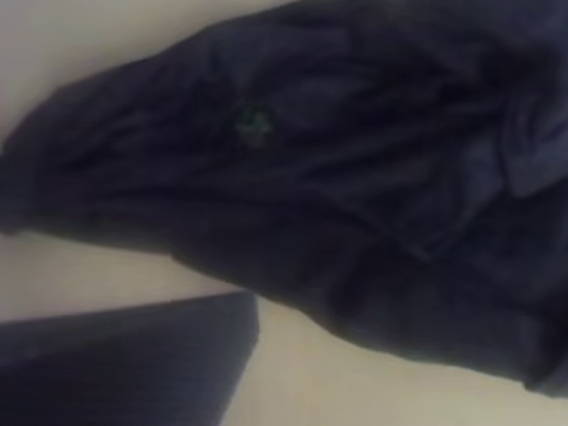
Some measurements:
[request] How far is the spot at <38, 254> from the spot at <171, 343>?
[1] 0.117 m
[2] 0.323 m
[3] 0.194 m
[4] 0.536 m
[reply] 4
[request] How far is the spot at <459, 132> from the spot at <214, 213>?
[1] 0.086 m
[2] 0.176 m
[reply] 2
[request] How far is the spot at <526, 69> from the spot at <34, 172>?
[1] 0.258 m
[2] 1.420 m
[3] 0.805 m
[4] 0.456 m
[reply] 4
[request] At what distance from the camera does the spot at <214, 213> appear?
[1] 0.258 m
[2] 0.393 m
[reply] 2
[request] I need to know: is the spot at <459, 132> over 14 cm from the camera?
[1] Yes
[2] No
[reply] 1
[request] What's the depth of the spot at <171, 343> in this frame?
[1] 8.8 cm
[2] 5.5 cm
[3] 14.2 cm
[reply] 1
